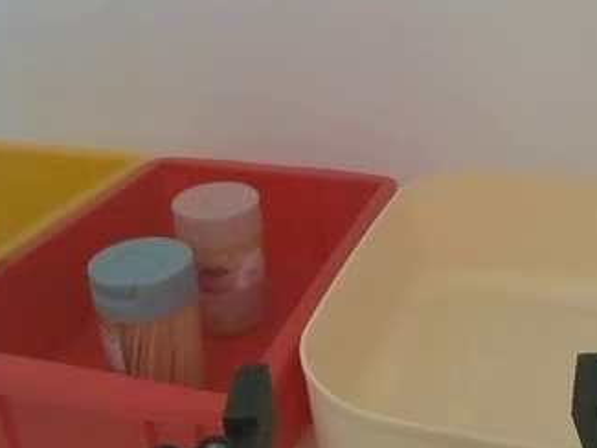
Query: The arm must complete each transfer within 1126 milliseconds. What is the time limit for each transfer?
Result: Each transfer must be completed within 1126 milliseconds.
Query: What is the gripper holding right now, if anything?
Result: Nothing, it looks empty.
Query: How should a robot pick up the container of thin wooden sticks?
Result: Grip it gently around its sides and keep it upright so the sticks don't spill if the lid comes loose.
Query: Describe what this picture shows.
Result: Two lidded plastic containers, one with a blue-grey lid and one with a pinkish lid, stand in a red bin between a yellow bin and an empty cream bin, with dark gripper tips at the bottom edge.
Query: Which is further into the scene, the spot at <379, 76> or the spot at <259, 221>?
Result: spot at <379, 76>
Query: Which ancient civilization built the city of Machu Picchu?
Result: Machu Picchu was built by the Inca.
Query: how far away is the cream tub @ <425, 404> from the spot at <379, 76>
Use cm. Number only.
Result: 24.0
Query: How much distance separates the camera from the cream tub @ <425, 404>, in cm? Number only.
Result: 37.8
